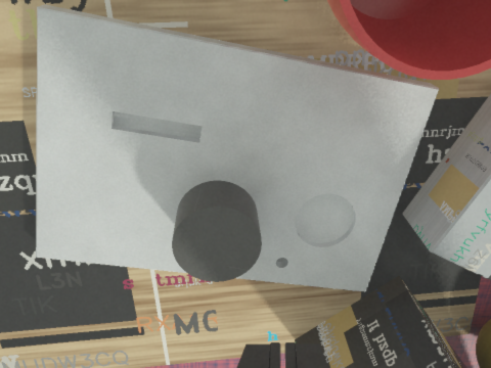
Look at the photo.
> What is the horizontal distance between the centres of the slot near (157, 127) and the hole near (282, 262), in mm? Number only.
76
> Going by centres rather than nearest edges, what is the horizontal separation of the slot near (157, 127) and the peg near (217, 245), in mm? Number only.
42
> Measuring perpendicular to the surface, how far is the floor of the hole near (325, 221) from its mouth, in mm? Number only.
3
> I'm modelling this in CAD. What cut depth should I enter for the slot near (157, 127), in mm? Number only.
4
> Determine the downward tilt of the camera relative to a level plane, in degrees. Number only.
64
